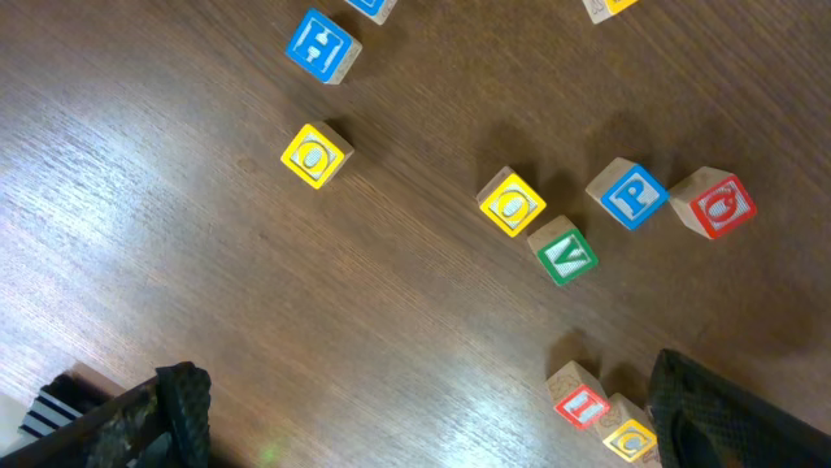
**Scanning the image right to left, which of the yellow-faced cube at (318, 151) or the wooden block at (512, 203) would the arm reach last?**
the yellow-faced cube

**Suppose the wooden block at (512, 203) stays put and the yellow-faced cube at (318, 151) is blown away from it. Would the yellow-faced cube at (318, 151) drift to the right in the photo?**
no

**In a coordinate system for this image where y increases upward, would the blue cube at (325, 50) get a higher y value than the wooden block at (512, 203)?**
yes

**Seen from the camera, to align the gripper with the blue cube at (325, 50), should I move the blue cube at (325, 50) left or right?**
right

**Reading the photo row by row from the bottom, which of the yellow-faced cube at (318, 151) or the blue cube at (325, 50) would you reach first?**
the yellow-faced cube

